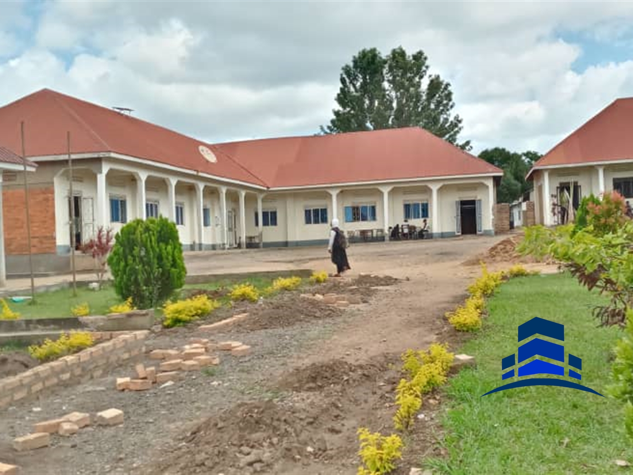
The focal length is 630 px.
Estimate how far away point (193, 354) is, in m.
6.52
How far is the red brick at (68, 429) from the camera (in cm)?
462.5
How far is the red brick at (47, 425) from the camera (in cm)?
464.1
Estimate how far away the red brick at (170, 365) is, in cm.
621.1
